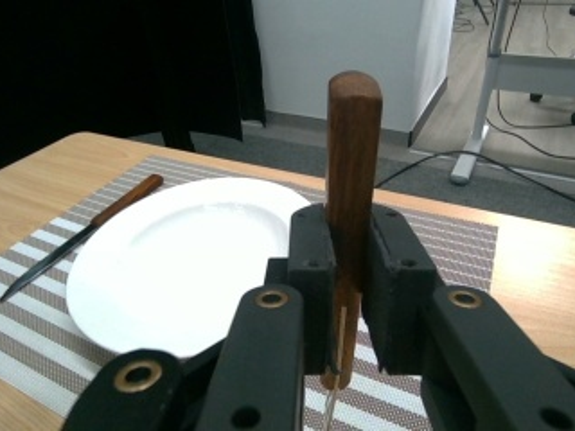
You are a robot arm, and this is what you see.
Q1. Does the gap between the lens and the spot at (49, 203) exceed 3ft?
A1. no

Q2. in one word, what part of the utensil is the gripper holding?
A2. handle

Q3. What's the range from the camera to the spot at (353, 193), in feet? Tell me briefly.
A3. It's roughly 0.3ft from the lens.

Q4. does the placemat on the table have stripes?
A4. yes, it does

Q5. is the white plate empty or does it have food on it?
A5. it's empty

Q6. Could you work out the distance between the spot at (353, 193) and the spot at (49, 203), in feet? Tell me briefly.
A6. Around 1.6ft, point to point.

